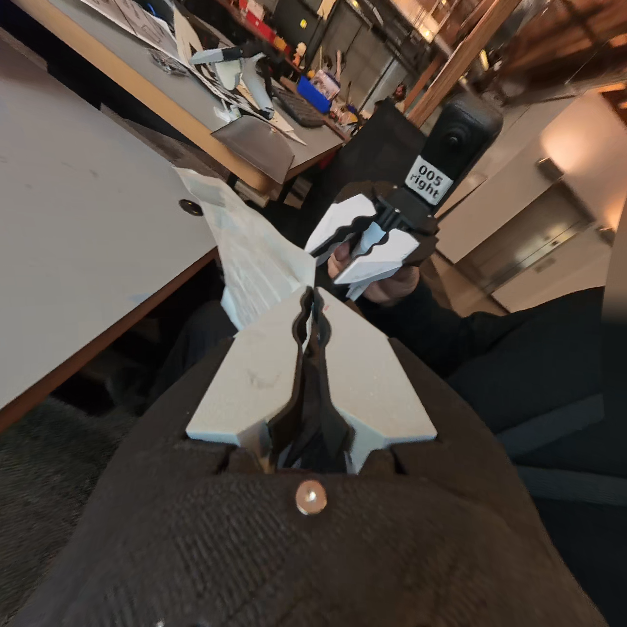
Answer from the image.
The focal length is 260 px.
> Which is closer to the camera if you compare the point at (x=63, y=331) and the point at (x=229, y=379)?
the point at (x=229, y=379)
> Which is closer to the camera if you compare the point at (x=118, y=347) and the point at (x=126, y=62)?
the point at (x=126, y=62)
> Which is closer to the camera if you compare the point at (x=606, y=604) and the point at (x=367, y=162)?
the point at (x=606, y=604)
